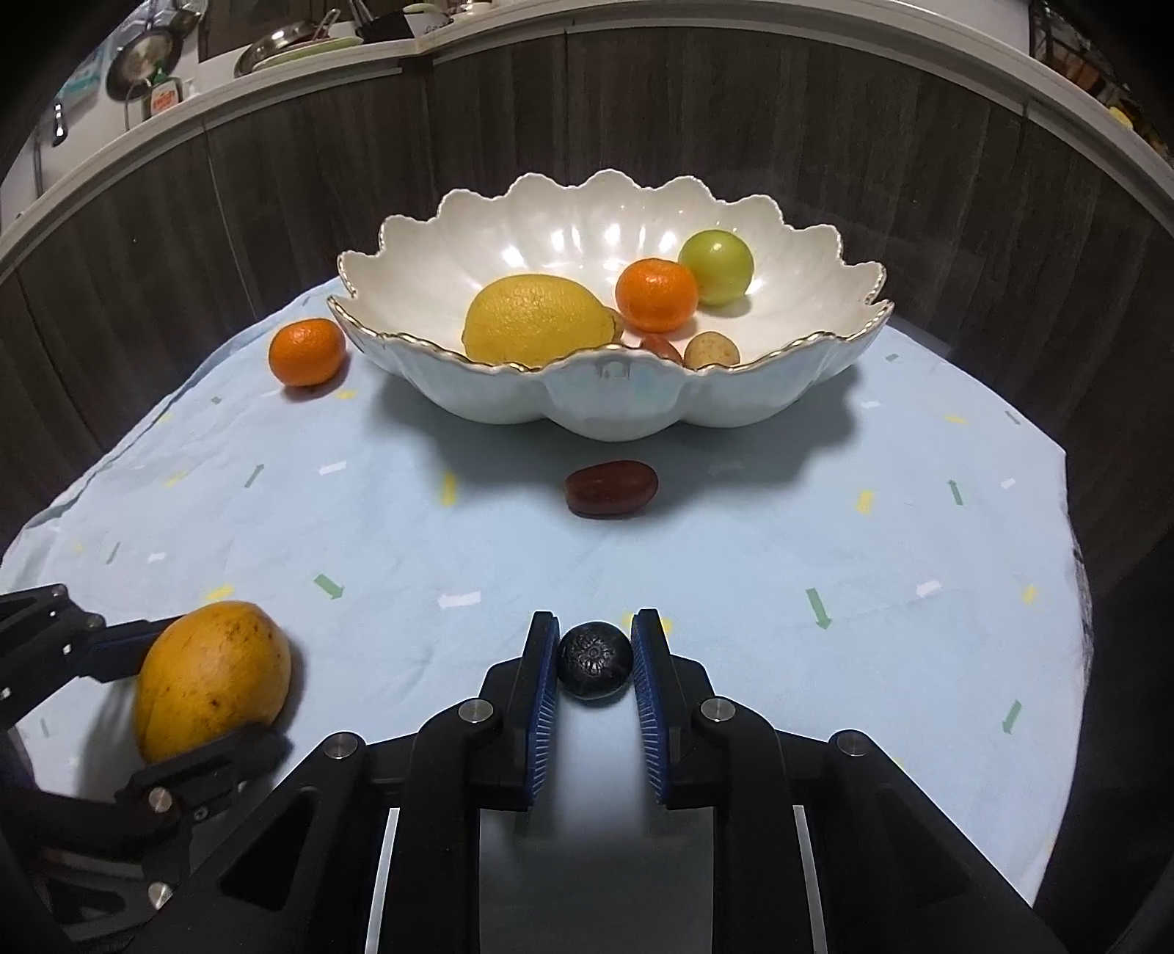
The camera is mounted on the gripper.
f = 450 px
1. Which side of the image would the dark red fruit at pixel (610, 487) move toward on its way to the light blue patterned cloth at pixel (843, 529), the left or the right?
Right
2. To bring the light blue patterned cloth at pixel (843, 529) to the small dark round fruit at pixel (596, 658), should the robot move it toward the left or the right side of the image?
Left
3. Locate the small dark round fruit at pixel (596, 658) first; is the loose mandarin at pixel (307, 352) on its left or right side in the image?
Left
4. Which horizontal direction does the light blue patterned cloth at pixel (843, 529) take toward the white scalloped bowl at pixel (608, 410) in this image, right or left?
Left
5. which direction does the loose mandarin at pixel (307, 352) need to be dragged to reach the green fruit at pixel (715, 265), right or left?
Right
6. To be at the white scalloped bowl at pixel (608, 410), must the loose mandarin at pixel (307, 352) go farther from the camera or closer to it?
Closer
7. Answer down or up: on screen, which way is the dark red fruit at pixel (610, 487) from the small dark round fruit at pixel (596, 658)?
Up
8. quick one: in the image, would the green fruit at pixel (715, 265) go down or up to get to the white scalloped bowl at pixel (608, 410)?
Down
